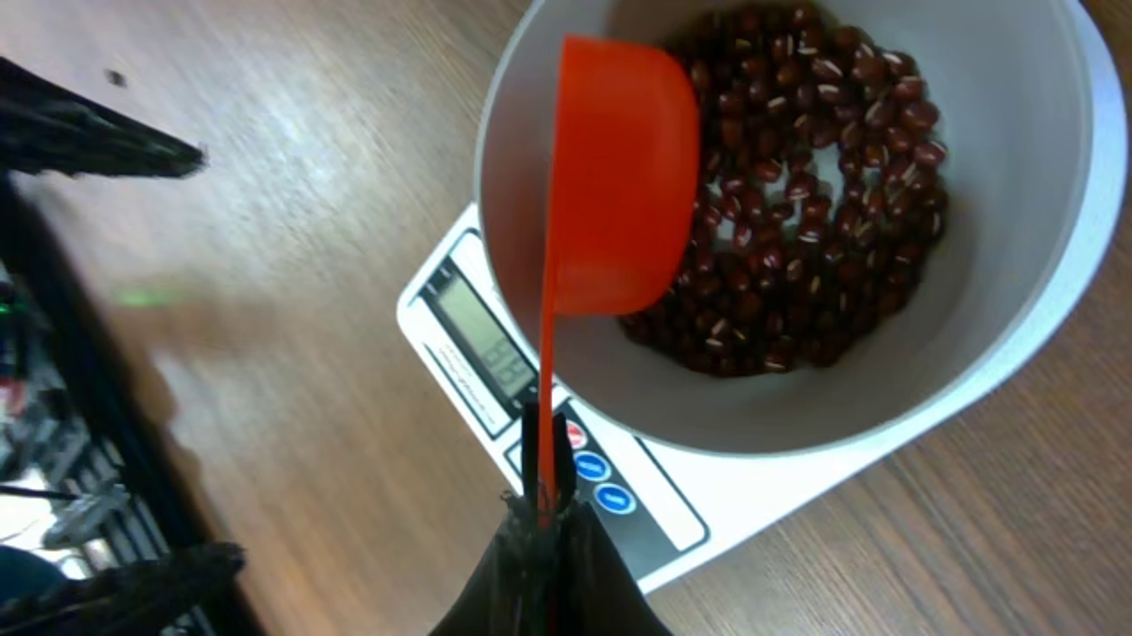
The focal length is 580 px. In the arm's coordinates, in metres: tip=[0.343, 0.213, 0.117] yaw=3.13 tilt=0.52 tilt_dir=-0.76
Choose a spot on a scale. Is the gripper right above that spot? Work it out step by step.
Scale: at (685, 502)
Going straight down, the gripper lands at: (696, 384)
Offset right in the picture: about 0.000 m
Offset up in the picture: about -0.037 m
Picture right, in the arm's axes = (cos(yaw), sin(yaw)) = (cos(3.13), sin(3.13)) = (-1.000, 0.012)
Picture up, in the arm's axes = (-sin(yaw), cos(yaw)) = (-0.012, -1.000)
Move = offset right * picture right + offset up * picture up = 0.000 * (-1.000, 0.012) + (-0.037) * (-0.012, -1.000) = (0.000, 0.037) m
New position = tip + move = (0.343, 0.213) + (0.000, 0.037) = (0.343, 0.250) m
Distance to move = sqrt(0.000^2 + 0.037^2) = 0.037 m
Lined up (within 0.02 m)? 0.037 >= 0.02, so no
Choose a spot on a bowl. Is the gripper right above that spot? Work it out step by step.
Bowl: at (1032, 126)
Going straight down, the gripper lands at: (696, 384)
Offset right in the picture: about 0.074 m
Offset up in the picture: about 0.070 m
Picture right, in the arm's axes = (cos(yaw), sin(yaw)) = (cos(3.13), sin(3.13)) = (-1.000, 0.012)
Picture up, in the arm's axes = (-sin(yaw), cos(yaw)) = (-0.012, -1.000)
Move = offset right * picture right + offset up * picture up = 0.074 * (-1.000, 0.012) + 0.070 * (-0.012, -1.000) = (-0.075, -0.069) m
New position = tip + move = (0.343, 0.213) + (-0.075, -0.069) = (0.268, 0.144) m
Distance to move = sqrt((-0.075)^2 + (-0.069)^2) = 0.102 m
Lined up (within 0.02 m)? 0.102 >= 0.02, so no
